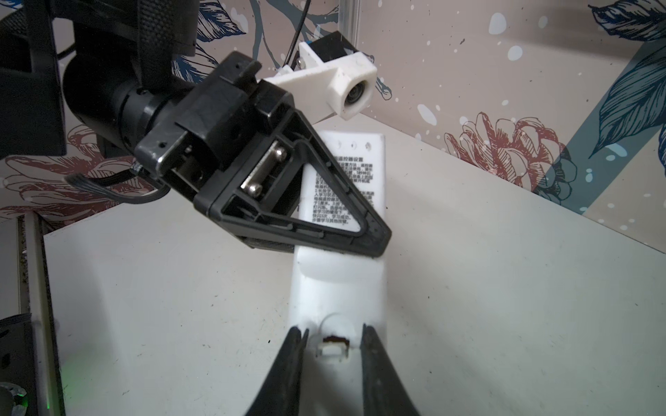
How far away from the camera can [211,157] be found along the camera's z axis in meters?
0.10

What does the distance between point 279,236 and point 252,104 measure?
5.9cm

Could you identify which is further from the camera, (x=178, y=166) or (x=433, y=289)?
(x=433, y=289)

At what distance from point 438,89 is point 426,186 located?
0.819 ft

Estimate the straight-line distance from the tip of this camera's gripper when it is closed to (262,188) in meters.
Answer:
0.07

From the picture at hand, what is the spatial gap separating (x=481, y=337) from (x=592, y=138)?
408mm

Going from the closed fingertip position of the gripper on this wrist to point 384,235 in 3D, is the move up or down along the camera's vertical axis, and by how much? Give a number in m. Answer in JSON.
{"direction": "up", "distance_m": 0.036}

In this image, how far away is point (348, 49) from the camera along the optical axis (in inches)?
6.30

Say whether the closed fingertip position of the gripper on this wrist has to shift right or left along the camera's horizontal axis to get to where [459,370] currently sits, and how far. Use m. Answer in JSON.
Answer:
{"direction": "right", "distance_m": 0.141}

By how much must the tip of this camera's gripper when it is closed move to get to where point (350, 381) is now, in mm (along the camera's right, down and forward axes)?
(9, 20, 5)

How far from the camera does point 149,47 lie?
111mm

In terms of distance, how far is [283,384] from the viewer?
2.57 inches

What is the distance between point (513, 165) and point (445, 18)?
1.082 feet

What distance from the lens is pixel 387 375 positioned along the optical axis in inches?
2.66

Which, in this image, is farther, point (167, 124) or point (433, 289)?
point (433, 289)

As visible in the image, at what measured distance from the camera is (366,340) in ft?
0.28

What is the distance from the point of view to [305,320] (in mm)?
108

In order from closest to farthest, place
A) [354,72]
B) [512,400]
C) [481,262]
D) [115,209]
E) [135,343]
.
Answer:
[354,72], [512,400], [135,343], [481,262], [115,209]

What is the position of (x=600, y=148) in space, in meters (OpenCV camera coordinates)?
(0.477, -0.093, 0.414)

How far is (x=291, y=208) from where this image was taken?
0.13 metres

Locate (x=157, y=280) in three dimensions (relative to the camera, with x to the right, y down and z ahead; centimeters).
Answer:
(-23.5, 9.6, 31.5)

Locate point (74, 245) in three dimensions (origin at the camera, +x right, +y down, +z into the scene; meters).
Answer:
(-0.383, 0.058, 0.347)

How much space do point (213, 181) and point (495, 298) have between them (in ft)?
1.21

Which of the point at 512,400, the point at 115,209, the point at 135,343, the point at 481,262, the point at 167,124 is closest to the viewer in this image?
the point at 167,124

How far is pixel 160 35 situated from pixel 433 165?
520 mm

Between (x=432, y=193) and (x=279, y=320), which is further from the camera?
(x=432, y=193)

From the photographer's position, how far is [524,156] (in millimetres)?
495
